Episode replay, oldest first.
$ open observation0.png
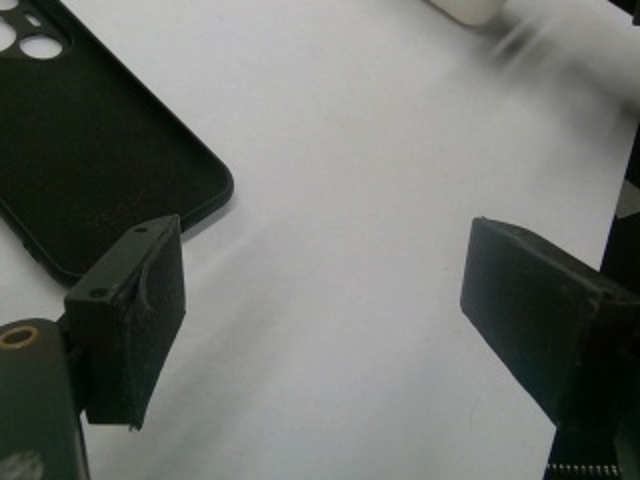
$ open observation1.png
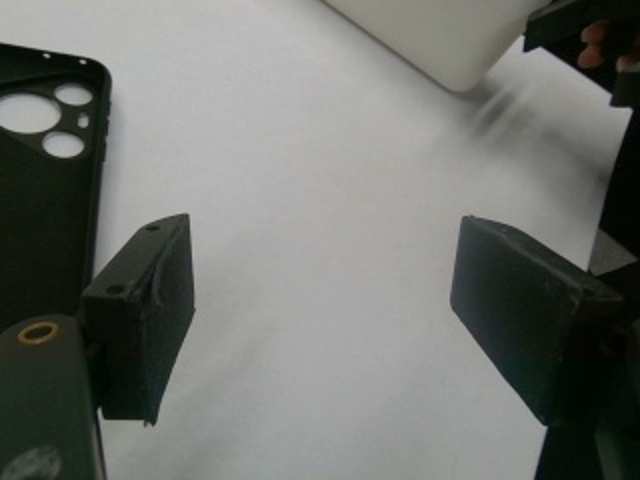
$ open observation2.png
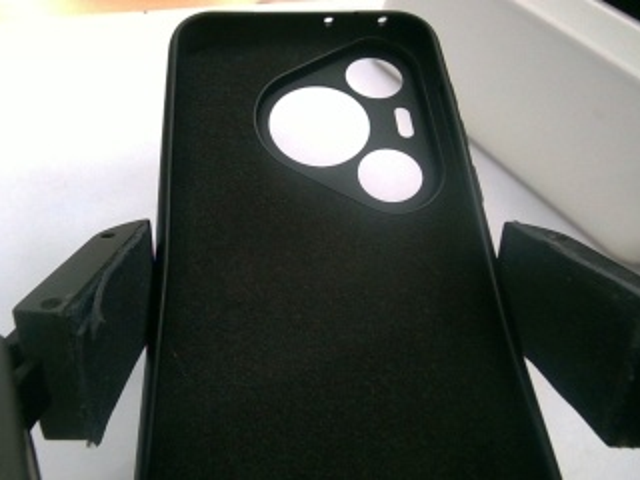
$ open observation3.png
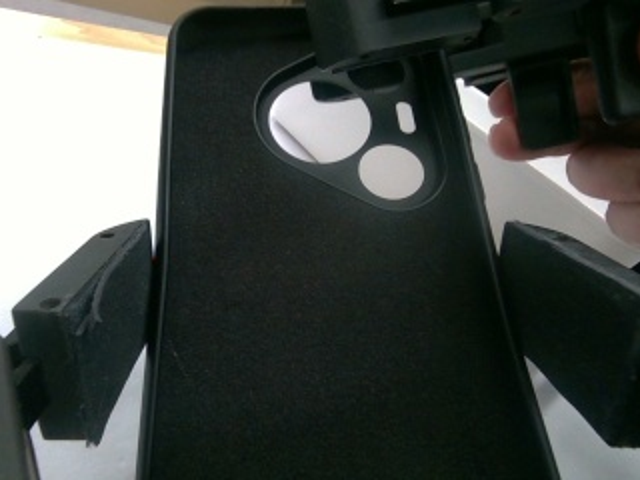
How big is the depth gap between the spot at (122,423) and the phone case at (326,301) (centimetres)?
~5.2 centimeters
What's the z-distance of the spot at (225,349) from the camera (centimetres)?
~8.3 centimeters
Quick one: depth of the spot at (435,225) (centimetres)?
~9.6 centimeters
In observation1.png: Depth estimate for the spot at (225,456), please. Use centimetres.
~14.7 centimeters
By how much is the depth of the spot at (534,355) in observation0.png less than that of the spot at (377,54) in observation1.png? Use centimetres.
27.6 centimeters
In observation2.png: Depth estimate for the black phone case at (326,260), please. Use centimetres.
~9.4 centimeters
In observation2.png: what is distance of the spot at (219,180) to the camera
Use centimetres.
~9.8 centimeters
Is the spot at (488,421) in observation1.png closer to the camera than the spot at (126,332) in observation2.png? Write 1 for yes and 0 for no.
0
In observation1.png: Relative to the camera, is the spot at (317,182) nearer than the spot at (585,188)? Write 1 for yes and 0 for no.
1
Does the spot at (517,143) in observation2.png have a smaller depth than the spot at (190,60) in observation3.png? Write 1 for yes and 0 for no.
0
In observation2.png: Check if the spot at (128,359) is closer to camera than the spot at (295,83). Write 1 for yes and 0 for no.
1
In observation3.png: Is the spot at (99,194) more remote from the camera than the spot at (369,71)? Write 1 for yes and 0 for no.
1
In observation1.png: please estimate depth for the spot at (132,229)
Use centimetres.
~18.2 centimeters
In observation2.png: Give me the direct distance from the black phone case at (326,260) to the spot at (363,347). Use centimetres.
~1.9 centimeters
